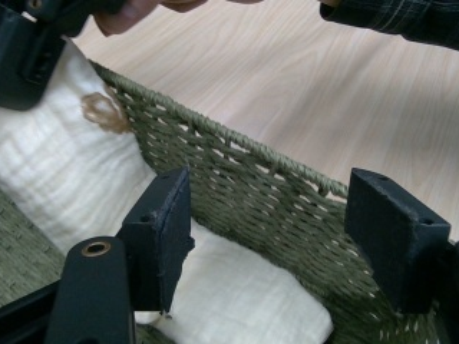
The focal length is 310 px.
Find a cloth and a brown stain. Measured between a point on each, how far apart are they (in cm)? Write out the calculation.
Cloth: pixel (55, 152), depth ≈ 15.5 cm
Brown stain: pixel (102, 108), depth ≈ 17.0 cm
Difference across the image ≈ 3.1 cm
Depth difference = 17.0 - 15.5 = 1.5 cm
Distance = sqrt(difference across the image^2 + depth difference^2) = sqrt(3.1^2 + 1.5^2) = 3.4 cm
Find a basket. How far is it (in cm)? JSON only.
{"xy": [266, 202], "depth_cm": 18.7}
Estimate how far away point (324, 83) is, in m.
0.39
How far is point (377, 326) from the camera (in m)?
0.20
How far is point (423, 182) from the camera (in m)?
0.31
